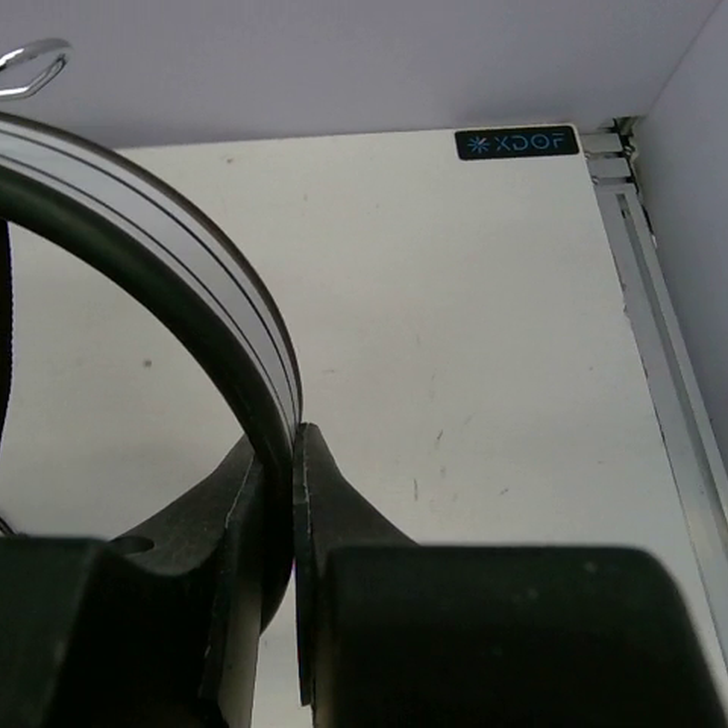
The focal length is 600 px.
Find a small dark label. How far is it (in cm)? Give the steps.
Location: (527, 140)
Edge pixels: (457, 145), (577, 139)
Apparent span = √((577 - 457)² + (145 - 139)²) = 120 px
Actual span ≈ 11.1 cm
Distance = focal length · actual span / apparent span = 600 · 11.1 / 120 = 55.5 cm
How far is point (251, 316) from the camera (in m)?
0.123
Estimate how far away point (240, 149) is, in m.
0.551
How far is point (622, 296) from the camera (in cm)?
48.6
